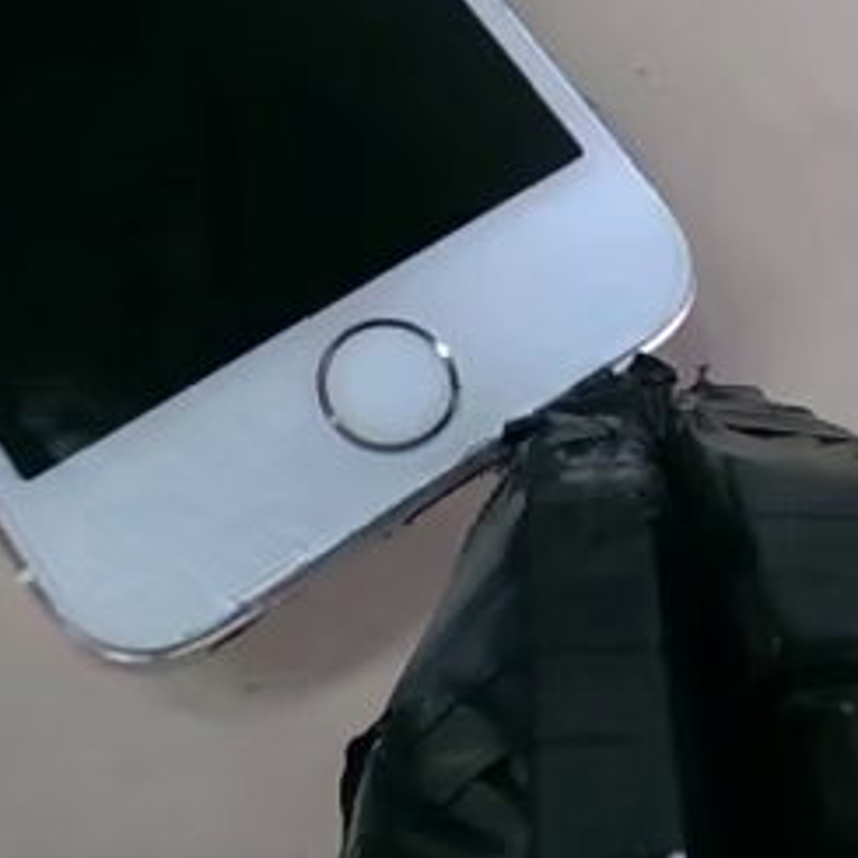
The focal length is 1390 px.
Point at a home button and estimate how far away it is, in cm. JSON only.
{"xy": [386, 383], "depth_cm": 10.7}
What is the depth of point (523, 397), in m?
0.110
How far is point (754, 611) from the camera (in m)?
0.066
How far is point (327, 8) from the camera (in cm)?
11.9
